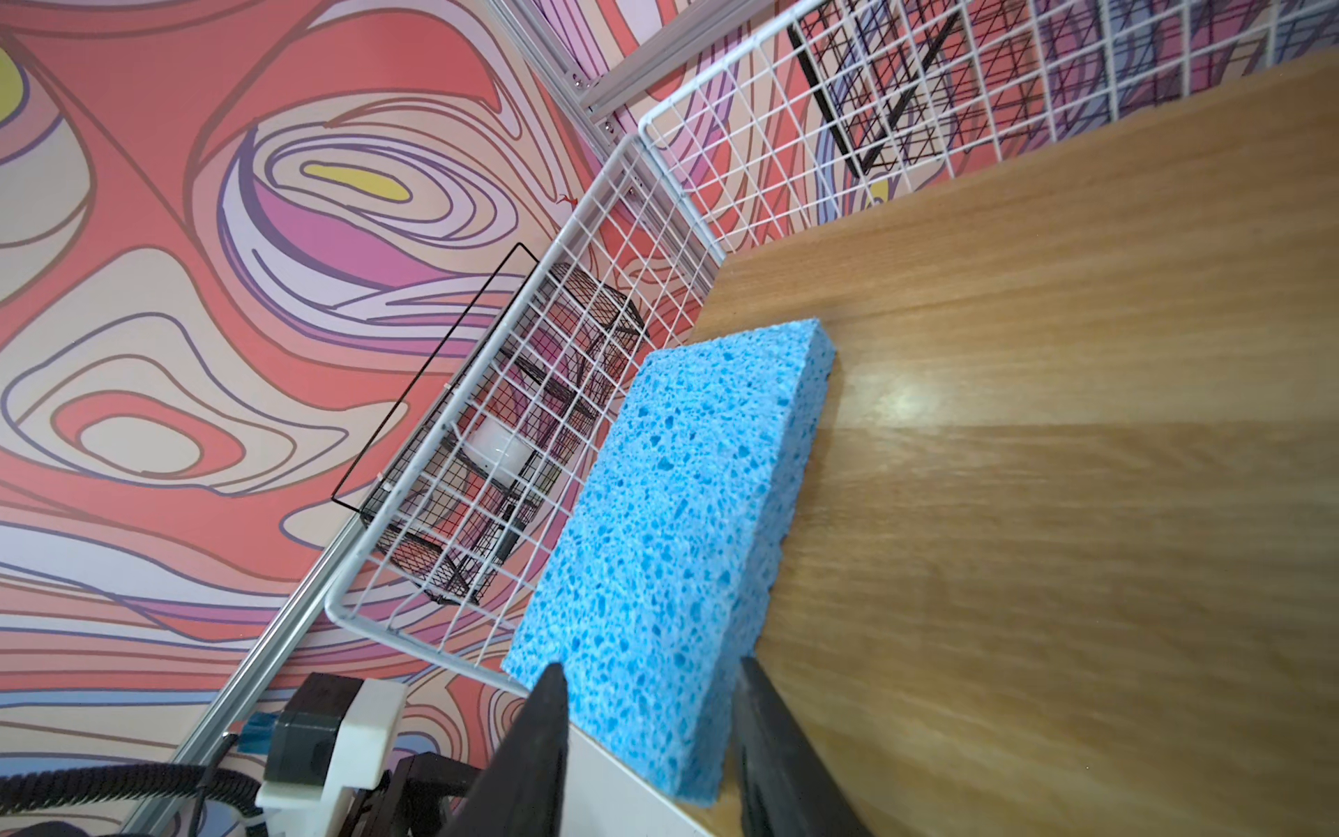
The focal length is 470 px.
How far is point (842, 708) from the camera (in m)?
0.10
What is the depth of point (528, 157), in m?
0.60
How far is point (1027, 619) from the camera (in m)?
0.08
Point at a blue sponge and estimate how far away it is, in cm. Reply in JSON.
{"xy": [648, 608], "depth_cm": 12.2}
